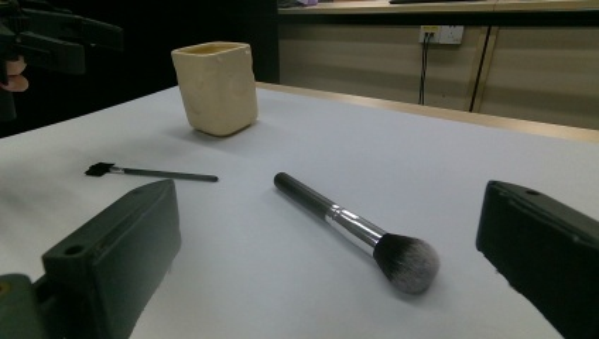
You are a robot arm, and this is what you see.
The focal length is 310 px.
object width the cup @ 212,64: 0.099 metres
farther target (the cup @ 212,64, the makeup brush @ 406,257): the cup
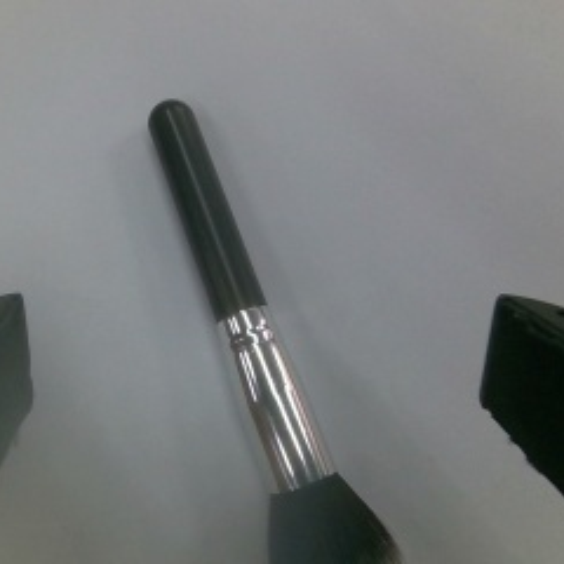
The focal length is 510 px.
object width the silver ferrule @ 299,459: 0.015 metres
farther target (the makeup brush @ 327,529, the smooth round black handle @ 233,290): the smooth round black handle
